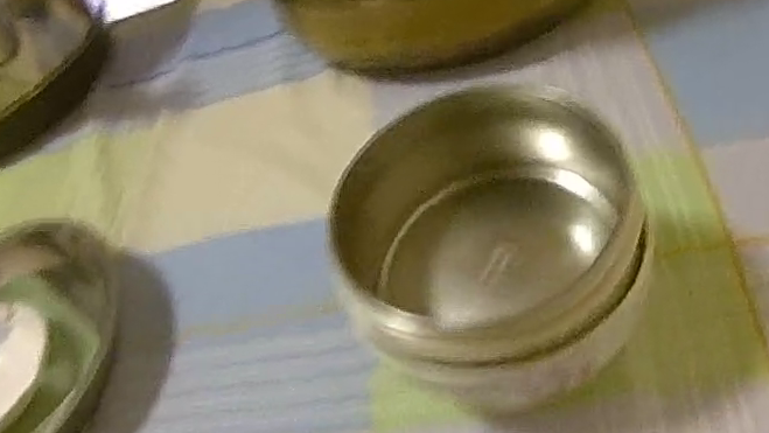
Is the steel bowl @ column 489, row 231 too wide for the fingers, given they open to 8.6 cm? Yep
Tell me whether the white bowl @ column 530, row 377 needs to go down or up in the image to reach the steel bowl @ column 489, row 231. Up
